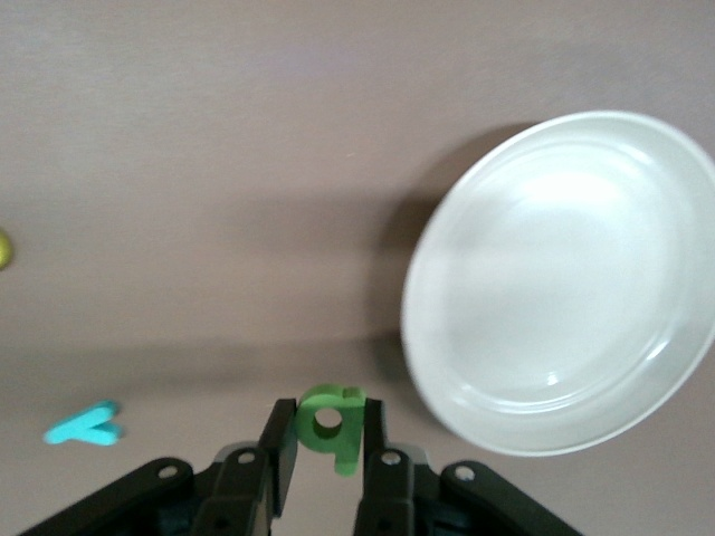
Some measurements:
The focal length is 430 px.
- distance camera the spot at (230, 31)
- about 7.7 inches
- From this vantage point, how far off is the spot at (622, 152)?
- about 9.0 inches
- State how much farther from the camera the spot at (577, 427) is than the spot at (205, 345).
- about 1.4 inches
- i need the depth for the spot at (234, 295)
- about 8.9 inches
- Estimate depth: the spot at (483, 89).
- about 8.7 inches
- I'd like the distance from the camera to the spot at (190, 238).
- about 8.5 inches
